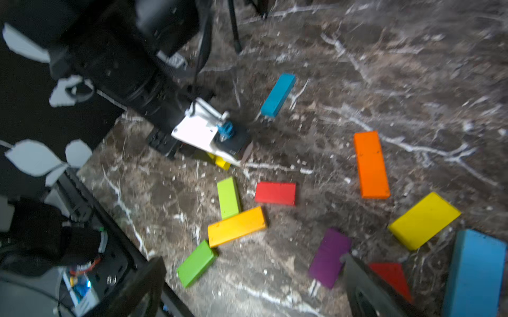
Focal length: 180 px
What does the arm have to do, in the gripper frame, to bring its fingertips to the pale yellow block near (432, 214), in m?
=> right 0.199 m, down 0.047 m, forward 0.091 m
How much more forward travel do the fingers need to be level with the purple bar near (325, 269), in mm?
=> 73 mm
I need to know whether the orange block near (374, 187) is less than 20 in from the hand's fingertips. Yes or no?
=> yes
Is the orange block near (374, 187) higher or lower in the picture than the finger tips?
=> higher
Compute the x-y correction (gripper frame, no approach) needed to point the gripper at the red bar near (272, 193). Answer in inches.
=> right 1.2 in, down 2.7 in
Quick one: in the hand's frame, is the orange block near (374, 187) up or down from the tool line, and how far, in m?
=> down 0.039 m
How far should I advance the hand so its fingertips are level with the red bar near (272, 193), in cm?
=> 15.7 cm
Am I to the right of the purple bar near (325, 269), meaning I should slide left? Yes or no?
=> no
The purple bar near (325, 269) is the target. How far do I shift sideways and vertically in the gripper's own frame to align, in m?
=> right 0.086 m, down 0.110 m
